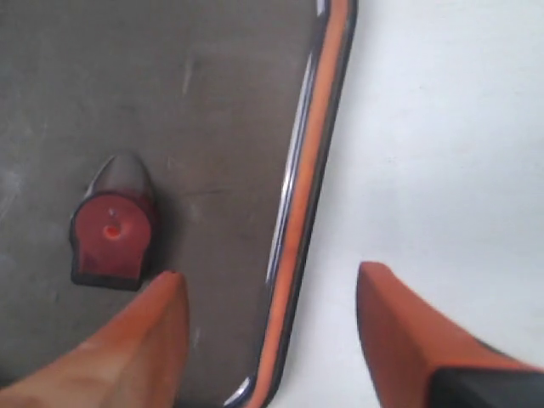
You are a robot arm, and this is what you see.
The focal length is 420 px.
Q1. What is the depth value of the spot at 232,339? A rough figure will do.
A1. The camera's distance to the spot at 232,339 comes out to 19 centimeters.

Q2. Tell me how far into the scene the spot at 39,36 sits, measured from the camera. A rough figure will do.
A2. The spot at 39,36 sits 15 centimeters from the camera.

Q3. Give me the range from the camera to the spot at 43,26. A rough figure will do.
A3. The depth of the spot at 43,26 is 15 centimeters.

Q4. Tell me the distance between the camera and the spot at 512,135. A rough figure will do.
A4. The spot at 512,135 appears at a camera distance of 18 centimeters.

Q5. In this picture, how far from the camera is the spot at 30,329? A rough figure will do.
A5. The estimated depth of the spot at 30,329 from the camera is 18 centimeters.

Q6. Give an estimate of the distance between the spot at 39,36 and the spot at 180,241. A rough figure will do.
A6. The spot at 39,36 and the spot at 180,241 are 9 centimeters apart.

